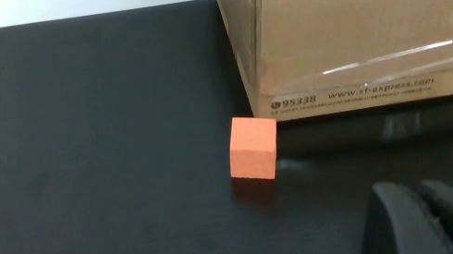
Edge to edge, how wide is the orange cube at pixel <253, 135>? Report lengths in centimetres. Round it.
Around 4 cm
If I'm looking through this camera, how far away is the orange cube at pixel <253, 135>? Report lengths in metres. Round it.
Around 0.46 m
